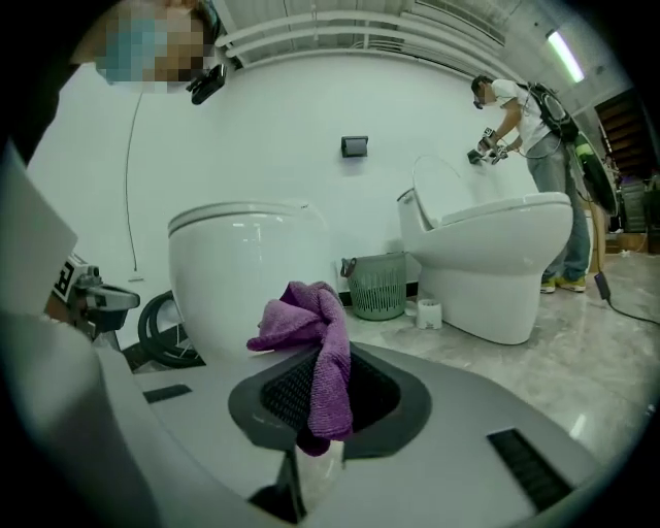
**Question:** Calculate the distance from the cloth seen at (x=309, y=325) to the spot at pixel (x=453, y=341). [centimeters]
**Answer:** ~59.0 centimeters

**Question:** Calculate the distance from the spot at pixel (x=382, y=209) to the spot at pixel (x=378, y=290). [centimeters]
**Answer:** ~56.8 centimeters

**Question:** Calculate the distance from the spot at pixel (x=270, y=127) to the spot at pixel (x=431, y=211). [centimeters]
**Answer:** ~129.4 centimeters

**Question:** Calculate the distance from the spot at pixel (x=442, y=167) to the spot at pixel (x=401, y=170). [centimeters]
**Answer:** ~34.5 centimeters

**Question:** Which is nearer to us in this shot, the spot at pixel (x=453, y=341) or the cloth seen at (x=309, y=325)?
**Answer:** The cloth seen at (x=309, y=325) is nearer the lens.

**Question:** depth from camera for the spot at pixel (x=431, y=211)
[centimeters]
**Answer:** It's about 60.4 centimeters away.

